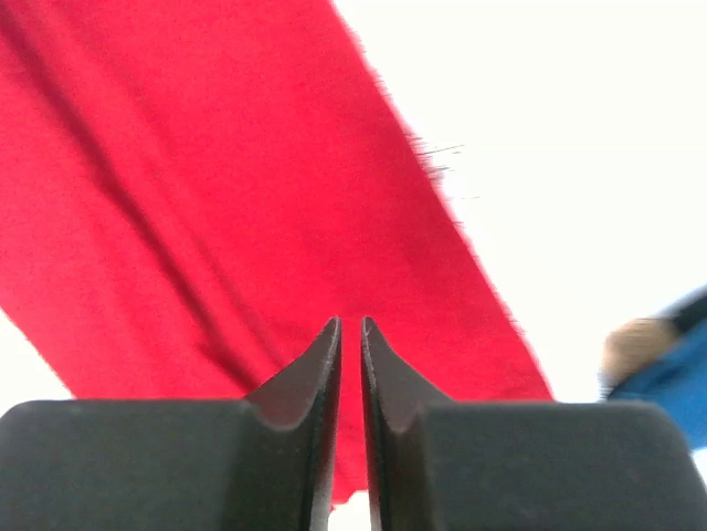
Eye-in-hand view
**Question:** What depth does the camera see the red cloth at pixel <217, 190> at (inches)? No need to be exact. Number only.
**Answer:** 8

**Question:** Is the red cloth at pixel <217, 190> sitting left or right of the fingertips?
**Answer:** left

